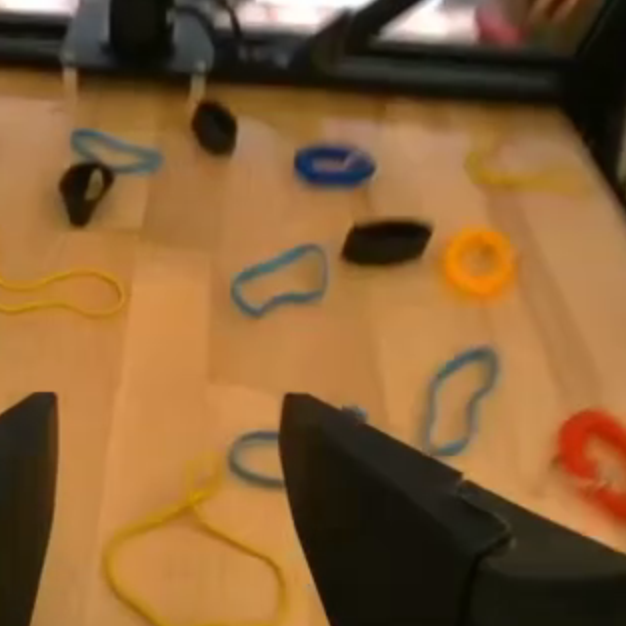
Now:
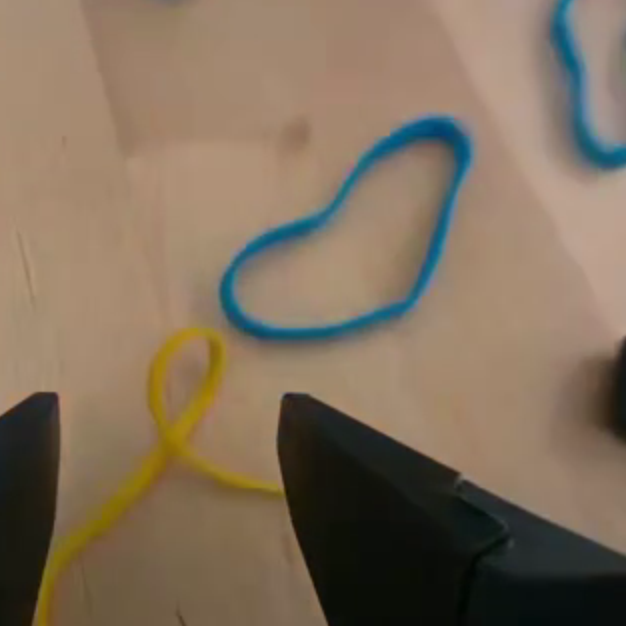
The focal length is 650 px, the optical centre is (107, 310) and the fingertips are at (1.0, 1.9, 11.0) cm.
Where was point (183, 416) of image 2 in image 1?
[197, 494]
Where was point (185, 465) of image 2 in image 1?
[191, 513]
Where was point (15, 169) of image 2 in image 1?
[156, 373]
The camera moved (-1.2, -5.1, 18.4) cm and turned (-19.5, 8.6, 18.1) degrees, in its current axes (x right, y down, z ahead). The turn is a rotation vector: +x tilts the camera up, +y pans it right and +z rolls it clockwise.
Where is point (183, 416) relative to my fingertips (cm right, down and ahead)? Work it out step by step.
Same point in image 1: (197, 494)
Lens distortion: small
With the camera's turn undone = (197, 494) rotated by (19.5, -8.6, -18.1) degrees = (115, 250)
Shift in y = 250 − 416 = -166 px
Pixels from centre = 250 − 310 = -60 px
Depth = (focal length × move down − pixels from centre × move ahead) ÷ shift = (650 × (-5.1) − (-60) × 18.4) ÷ (-166) = (-3315 − (-1104)) ÷ (-166) = -2211 ÷ (-166) = 13.3 cm
Right of the camera = (x − centre x) × depth ÷ focal length = (183 − 107) × 13.3 ÷ 650 = 1.6 cm
Down from the camera = (y − centre y) × depth ÷ focal length = (416 − 310) × 13.3 ÷ 650 = 2.2 cm
Offset = (right, down, depth) − fingertips = (1.6, 2.2, 13.3) − (1.0, 1.9, 11.0) = (0.6, 0.3, 2.3) cm
Between the fingers? no
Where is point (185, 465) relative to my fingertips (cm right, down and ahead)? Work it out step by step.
Same point in image 1: (191, 513)
Lens distortion: small
With the camera's turn undone = (191, 513) rotated by (19.5, -8.6, -18.1) degrees = (114, 269)
Shift in y = 269 − 465 = -196 px
Pixels from centre = 269 − 310 = -41 px
Depth = (focal length × move down − pixels from centre × move ahead) ÷ shift = (650 × (-5.1) − (-41) × 18.4) ÷ (-196) = (-3315 − (-754.4)) ÷ (-196) = -2560.6 ÷ (-196) = 13.1 cm
Right of the camera = (x − centre x) × depth ÷ focal length = (185 − 107) × 13.1 ÷ 650 = 1.6 cm
Down from the camera = (y − centre y) × depth ÷ focal length = (465 − 310) × 13.1 ÷ 650 = 3.1 cm
Offset = (right, down, depth) − fingertips = (1.6, 3.1, 13.1) − (1.0, 1.9, 11.0) = (0.6, 1.2, 2.1) cm
Between the fingers? no
